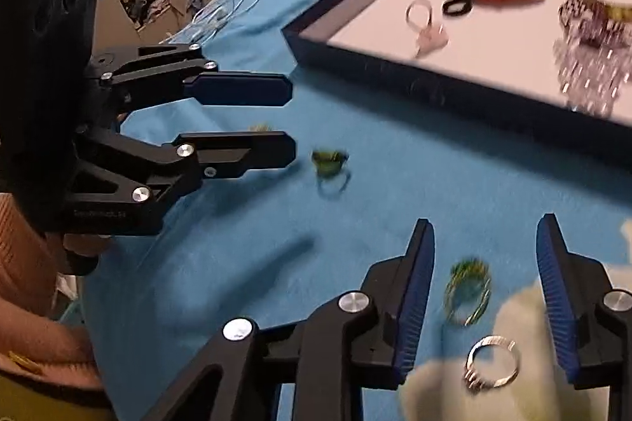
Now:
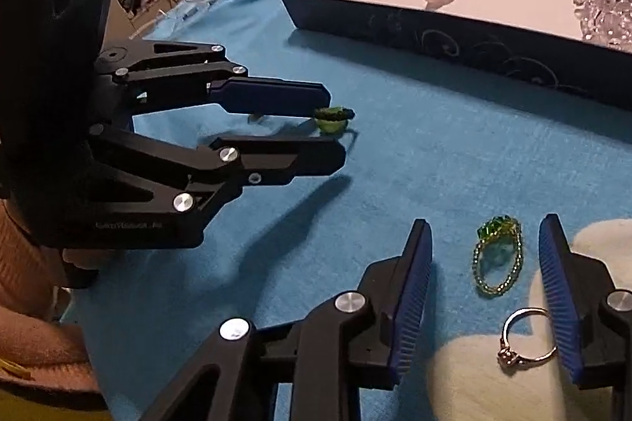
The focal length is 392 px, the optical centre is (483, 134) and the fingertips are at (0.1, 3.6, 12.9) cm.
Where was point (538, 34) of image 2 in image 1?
[515, 93]
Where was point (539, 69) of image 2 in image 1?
[516, 119]
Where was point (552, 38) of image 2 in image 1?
[528, 96]
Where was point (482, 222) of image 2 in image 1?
[455, 261]
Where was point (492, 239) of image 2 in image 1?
[463, 277]
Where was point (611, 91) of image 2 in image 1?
[579, 145]
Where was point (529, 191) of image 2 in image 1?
[500, 234]
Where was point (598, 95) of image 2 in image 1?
[569, 147]
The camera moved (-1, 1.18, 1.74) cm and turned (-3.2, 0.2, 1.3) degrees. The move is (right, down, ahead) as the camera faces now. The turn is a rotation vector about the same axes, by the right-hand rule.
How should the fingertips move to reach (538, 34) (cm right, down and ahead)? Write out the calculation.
Same point in image 1: (515, 93)
Lens distortion: too large to triangulate
Depth by eye ~ 15.1 cm
Right of the camera ~ 2.2 cm
Down from the camera ~ -4.0 cm
From the fingertips = (right, down, depth) - fingertips = (2.2, -4.0, 15.1) - (0.1, 3.6, 12.9) = (2.1, -7.6, 2.2) cm
Is that point where the fingertips would close? no
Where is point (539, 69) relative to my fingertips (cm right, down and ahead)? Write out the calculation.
Same point in image 1: (516, 119)
Lens distortion: too large to triangulate
Depth by eye ~ 16.7 cm
Right of the camera = (x - centre x) * depth / focal length = (539 - 483) * 16.7 / 392 = 2.4 cm
Down from the camera = (y - centre y) * depth / focal length = (69 - 134) * 16.7 / 392 = -2.8 cm
From the fingertips = (right, down, depth) - fingertips = (2.4, -2.8, 16.7) - (0.1, 3.6, 12.9) = (2.3, -6.4, 3.8) cm
Is that point where the fingertips would close? no
